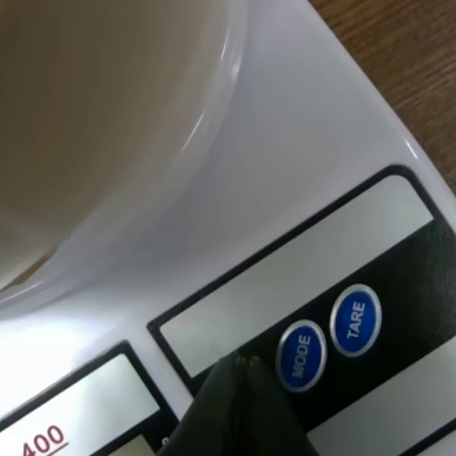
What is the true 3D distance from the TARE button near <355, 317> to the blue MODE button near <300, 358> in centimetres? Reply in plain English.
Somewhere around 1.5 cm.
For a two-finger grasp, how wide is the blue MODE button near <300, 358> in centimetres? Reply in plain English.
Roughly 1.1 cm.
Teleop here, how wide is the TARE button near <355, 317> so I can set the jaws in centimetres? Reply in plain English.
Somewhere near 1.1 cm.
I need the length of the blue MODE button near <300, 358>. Answer in centimetres. Reply in plain English.
That's around 1.5 cm.
Could you tell me how long the TARE button near <355, 317> is in the real world in centimetres? Reply in plain English.
Probably 1.5 cm.
